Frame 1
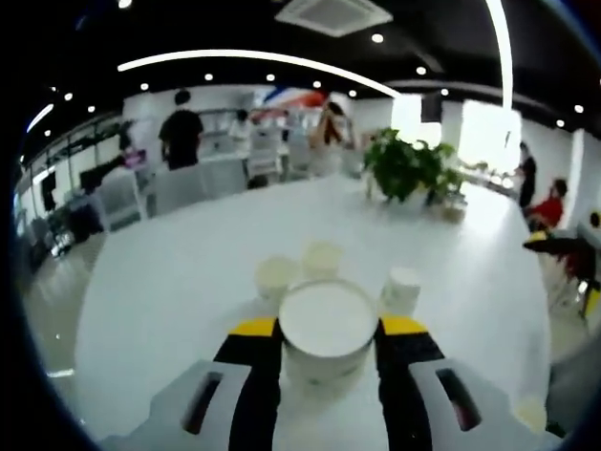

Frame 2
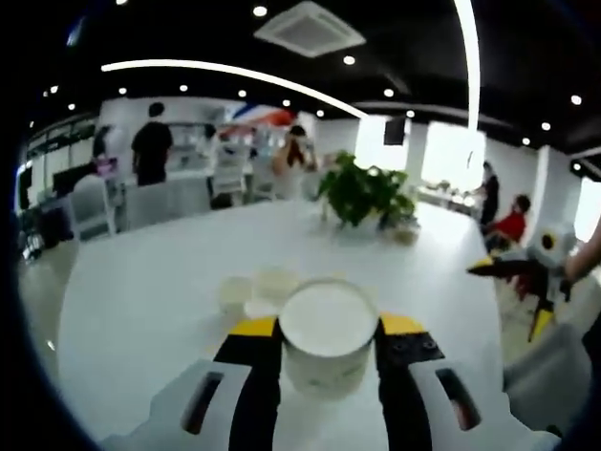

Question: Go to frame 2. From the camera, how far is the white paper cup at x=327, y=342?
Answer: Close to 8.5cm.

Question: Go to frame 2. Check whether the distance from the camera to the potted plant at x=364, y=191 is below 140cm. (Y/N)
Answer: Y

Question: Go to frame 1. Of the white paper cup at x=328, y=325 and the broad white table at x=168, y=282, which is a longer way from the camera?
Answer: The broad white table is more distant.

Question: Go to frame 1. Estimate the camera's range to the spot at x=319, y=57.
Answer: Its depth is about 331.6cm.

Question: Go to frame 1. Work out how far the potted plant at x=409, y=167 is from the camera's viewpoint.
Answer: Looks like 56.3cm.

